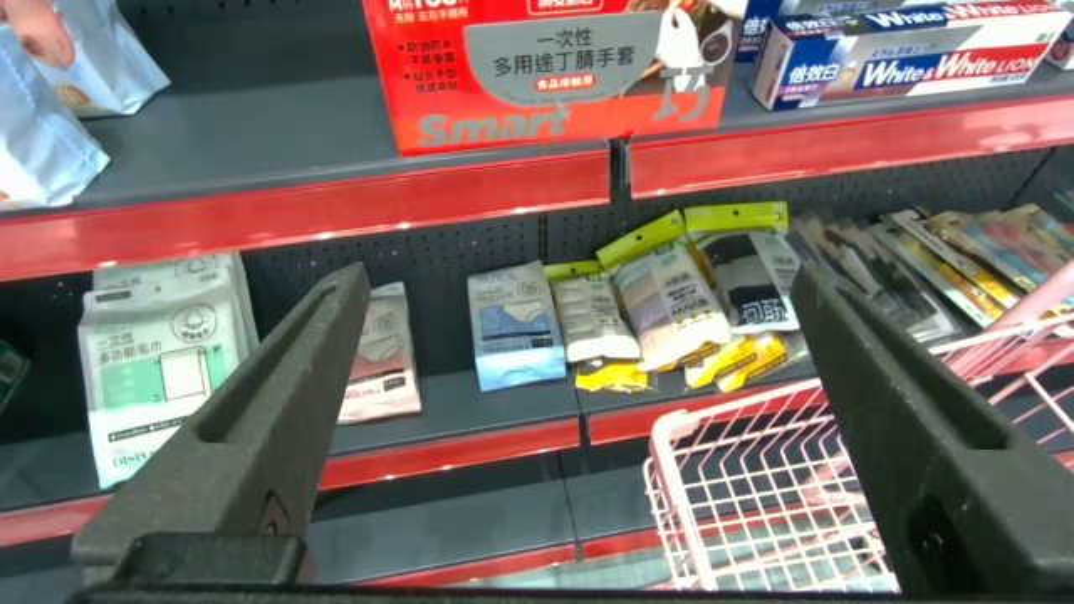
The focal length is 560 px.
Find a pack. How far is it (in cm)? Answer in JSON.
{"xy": [521, 358], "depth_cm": 72.4}
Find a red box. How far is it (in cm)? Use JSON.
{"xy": [512, 72], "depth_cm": 34.6}
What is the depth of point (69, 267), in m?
0.375
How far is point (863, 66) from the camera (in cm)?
41.0
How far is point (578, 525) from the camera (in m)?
1.017
